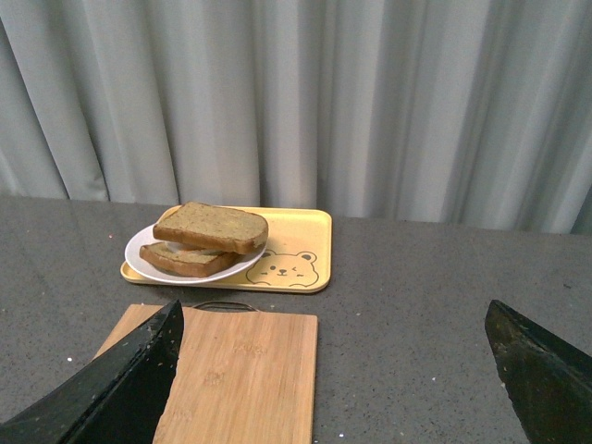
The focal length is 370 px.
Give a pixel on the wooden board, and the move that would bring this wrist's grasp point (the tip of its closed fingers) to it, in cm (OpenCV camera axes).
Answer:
(237,370), offset (-6.9, 12.6, 28.0)

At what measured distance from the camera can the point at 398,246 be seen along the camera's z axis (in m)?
0.617

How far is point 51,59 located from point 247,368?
59.8 cm

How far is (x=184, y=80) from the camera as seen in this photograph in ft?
2.002

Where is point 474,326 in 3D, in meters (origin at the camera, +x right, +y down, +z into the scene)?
(0.223, 0.124, 0.458)

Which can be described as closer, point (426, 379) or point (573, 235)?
point (426, 379)

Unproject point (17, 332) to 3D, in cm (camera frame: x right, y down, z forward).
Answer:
(-34.7, 13.2, 45.3)

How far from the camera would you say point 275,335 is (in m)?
0.413

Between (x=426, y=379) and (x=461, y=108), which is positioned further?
(x=461, y=108)

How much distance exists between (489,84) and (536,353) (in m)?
0.637

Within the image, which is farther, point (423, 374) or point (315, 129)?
point (315, 129)

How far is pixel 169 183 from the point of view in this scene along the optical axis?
0.716 meters

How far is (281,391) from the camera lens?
362 millimetres

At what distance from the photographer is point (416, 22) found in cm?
56.8

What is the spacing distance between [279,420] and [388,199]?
19.35 inches

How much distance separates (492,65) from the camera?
0.581 m

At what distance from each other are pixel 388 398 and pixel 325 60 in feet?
1.673

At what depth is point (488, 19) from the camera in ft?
1.726
